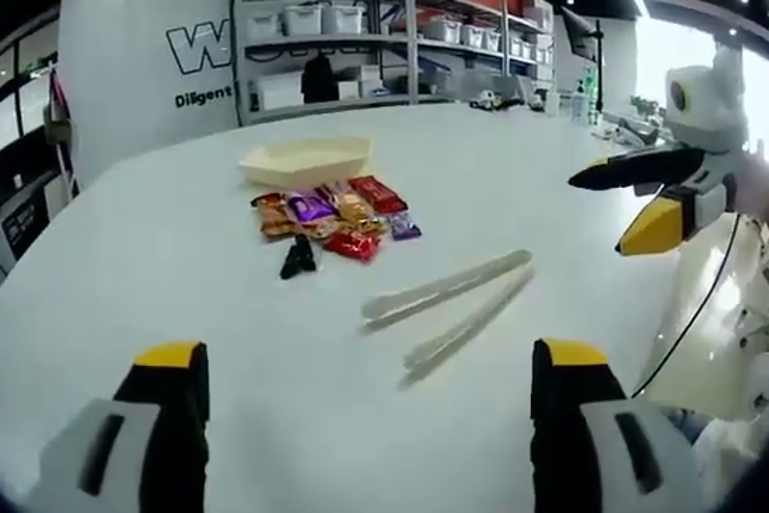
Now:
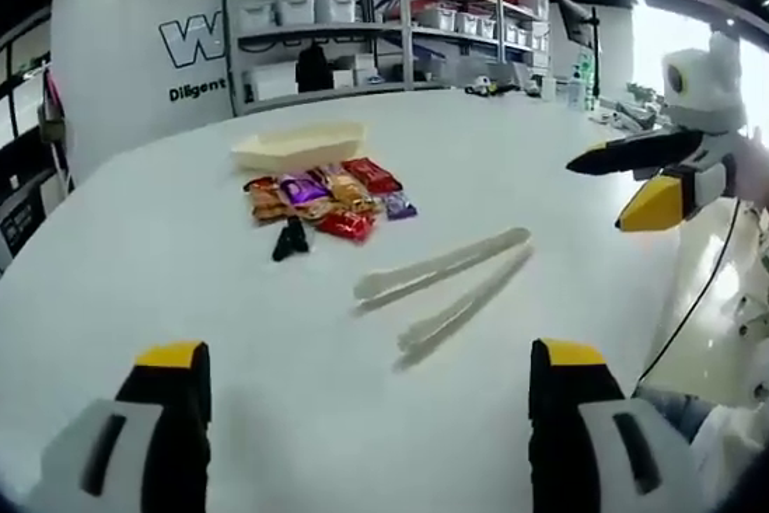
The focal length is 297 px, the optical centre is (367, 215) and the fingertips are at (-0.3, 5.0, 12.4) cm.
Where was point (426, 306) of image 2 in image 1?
[431, 327]
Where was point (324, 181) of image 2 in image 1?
[331, 199]
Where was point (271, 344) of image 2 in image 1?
[279, 359]
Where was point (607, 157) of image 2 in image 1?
[608, 173]
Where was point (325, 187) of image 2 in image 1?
[332, 205]
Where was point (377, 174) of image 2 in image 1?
[383, 193]
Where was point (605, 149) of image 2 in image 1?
[607, 164]
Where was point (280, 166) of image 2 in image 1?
[288, 182]
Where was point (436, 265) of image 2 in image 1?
[439, 287]
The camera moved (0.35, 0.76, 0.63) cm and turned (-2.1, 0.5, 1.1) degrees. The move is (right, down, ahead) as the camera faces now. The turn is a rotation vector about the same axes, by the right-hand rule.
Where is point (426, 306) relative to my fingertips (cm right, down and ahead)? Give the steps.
In image 1: (431, 327)
Lens distortion: small
Corrected for the turn = (431, 327) rotated by (2.1, -0.5, -1.1) degrees = (429, 313)
Shift in y = 313 - 306 = 7 px, too small to triangulate
Depth: about 16.6 cm
Right of the camera: about 3.5 cm
Down from the camera: about 5.4 cm
From the fingertips = (right, down, depth) - fingertips = (3.5, 5.4, 16.6) - (-0.3, 5.0, 12.4) = (3.8, 0.4, 4.2) cm
Between the fingers? no
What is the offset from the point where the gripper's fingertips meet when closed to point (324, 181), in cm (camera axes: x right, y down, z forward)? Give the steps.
In image 1: (331, 199)
Lens distortion: small
Corrected for the turn = (331, 199) rotated by (2.1, -0.5, -1.1) degrees = (328, 189)
Shift in y = 189 - 181 = 8 px, too small to triangulate
Depth: about 30.2 cm
Right of the camera = (x - centre x) * depth / focal length = (324 - 367) * 30.2 / 297 = -4.4 cm
Down from the camera = (y - centre y) * depth / focal length = (181 - 215) * 30.2 / 297 = -3.5 cm
From the fingertips = (right, down, depth) - fingertips = (-4.4, -3.5, 30.2) - (-0.3, 5.0, 12.4) = (-4.1, -8.5, 17.8) cm
Between the fingers? no
